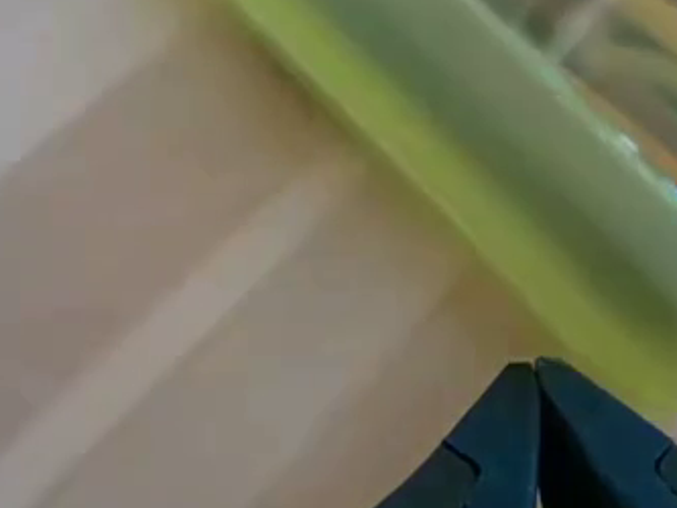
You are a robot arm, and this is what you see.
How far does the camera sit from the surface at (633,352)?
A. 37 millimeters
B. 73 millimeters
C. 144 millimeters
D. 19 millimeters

C

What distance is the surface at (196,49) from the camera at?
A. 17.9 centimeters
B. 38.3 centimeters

A

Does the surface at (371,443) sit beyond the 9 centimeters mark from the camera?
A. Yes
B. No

A

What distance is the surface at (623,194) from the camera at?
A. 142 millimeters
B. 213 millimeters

A

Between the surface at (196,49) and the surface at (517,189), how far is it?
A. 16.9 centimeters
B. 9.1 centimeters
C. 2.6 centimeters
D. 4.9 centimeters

B

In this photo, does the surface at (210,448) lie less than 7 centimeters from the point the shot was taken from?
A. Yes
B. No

B

